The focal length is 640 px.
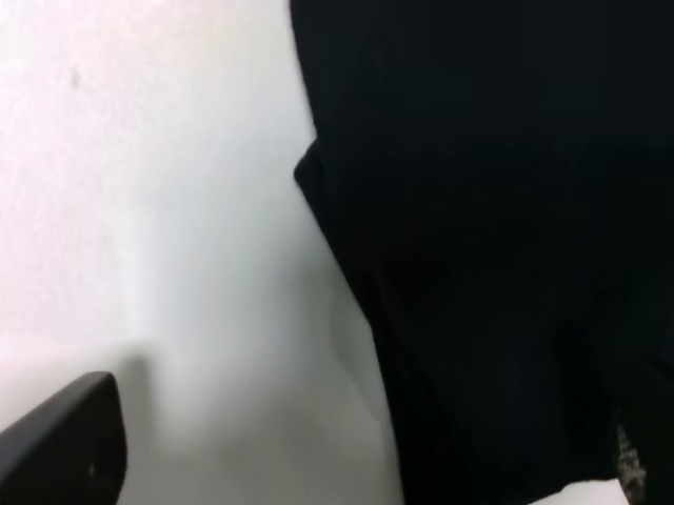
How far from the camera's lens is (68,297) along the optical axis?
0.439ft

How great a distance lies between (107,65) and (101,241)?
0.116 ft

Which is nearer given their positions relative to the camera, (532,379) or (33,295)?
(33,295)

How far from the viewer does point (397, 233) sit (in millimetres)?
159

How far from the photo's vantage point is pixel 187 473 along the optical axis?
15.3 centimetres

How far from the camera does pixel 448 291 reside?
170mm

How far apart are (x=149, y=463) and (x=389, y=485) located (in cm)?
6.7

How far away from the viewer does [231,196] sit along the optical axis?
0.468ft

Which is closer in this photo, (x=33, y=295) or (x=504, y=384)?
(x=33, y=295)

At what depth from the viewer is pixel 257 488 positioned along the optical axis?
162mm

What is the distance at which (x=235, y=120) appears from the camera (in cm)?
14.0

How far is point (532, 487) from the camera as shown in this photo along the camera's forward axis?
7.54 inches

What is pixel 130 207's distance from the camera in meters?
0.135

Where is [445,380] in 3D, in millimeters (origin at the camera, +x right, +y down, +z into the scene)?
(30, 35, 173)

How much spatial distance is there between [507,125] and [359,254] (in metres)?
0.050

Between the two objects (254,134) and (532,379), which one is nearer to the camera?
(254,134)

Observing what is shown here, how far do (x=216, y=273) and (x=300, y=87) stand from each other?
1.81 inches

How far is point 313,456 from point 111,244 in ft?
0.247

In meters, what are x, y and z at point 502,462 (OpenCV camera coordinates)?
(0.048, 0.061, 0.185)

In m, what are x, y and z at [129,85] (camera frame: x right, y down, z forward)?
(-0.042, -0.033, 0.130)

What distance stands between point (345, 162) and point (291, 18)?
3.4 cm
